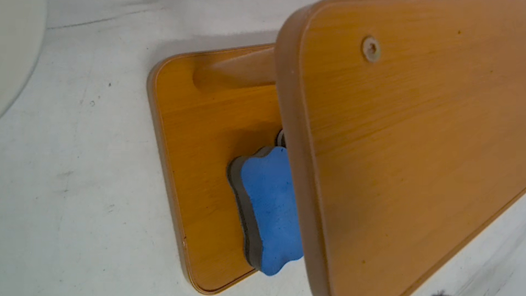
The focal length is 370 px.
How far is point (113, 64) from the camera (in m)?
0.199
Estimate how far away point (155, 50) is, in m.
0.214
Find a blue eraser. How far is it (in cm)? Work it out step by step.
Location: (260, 176)
Opposite edges: (255, 154), (278, 272)
Span in pixels = √((278 − 255)² + (272 − 154)²) = 120 px
Real span ≈ 7.0 cm
Distance from the camera = focal length × real span / span in pixels = 370 × 7.0 / 120 = 21.6 cm
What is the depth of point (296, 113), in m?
0.100
